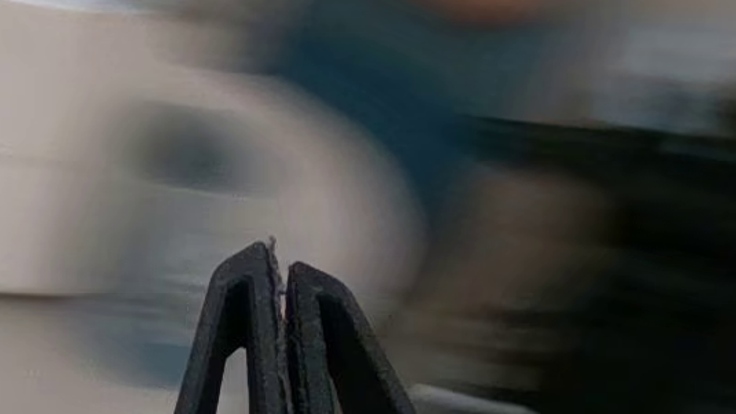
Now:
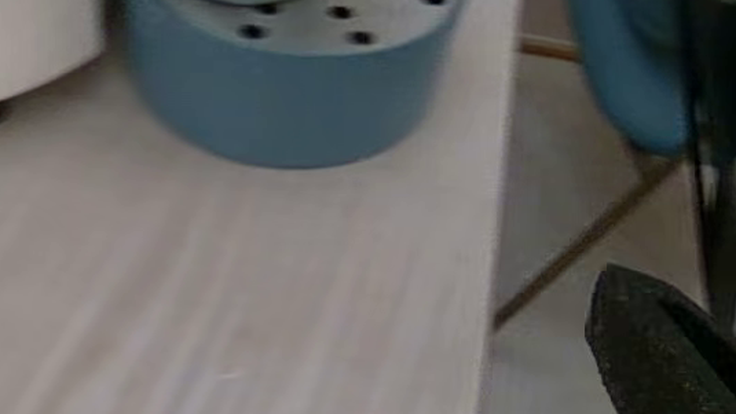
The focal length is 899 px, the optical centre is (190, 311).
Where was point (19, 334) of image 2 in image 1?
out of view
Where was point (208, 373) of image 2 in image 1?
out of view
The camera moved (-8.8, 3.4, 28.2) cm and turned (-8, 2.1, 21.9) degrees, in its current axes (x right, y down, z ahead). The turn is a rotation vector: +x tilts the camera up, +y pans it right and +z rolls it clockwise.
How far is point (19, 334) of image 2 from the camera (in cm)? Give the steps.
Same point in image 1: out of view, so can't triangulate
Estimated depth ~ 27.7 cm
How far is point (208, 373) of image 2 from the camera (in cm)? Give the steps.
Same point in image 1: out of view, so can't triangulate
Estimated depth ~ 27.0 cm
